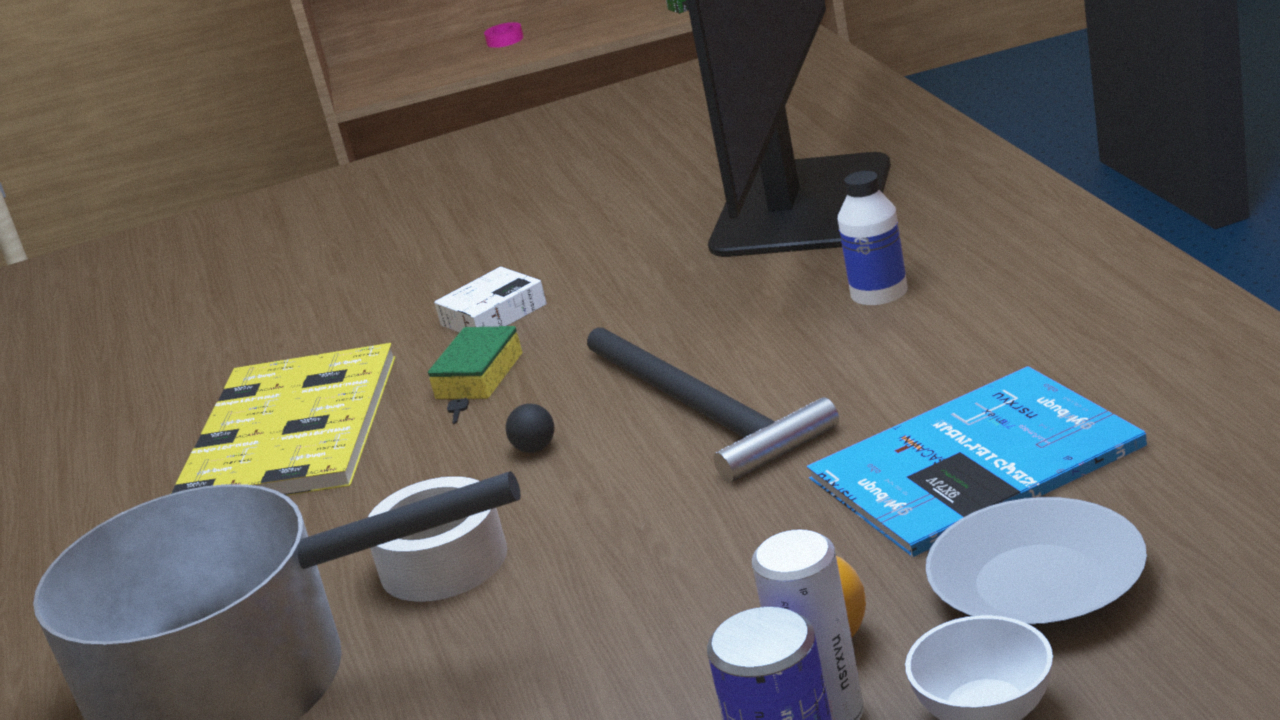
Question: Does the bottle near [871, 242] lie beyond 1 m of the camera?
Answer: Yes

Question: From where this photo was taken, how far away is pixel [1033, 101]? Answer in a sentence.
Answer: The depth is 3.74 m.

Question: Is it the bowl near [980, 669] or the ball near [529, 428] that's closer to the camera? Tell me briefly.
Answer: Looks like the bowl.

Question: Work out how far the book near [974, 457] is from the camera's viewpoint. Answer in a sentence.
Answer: It's about 1.46 m away.

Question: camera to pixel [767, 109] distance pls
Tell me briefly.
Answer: Estimated at 1.83 m.

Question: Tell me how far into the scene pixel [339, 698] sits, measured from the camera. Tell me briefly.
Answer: Approximately 1.37 m.

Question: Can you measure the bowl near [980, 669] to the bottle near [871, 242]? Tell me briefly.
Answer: Looks like 0.57 m.

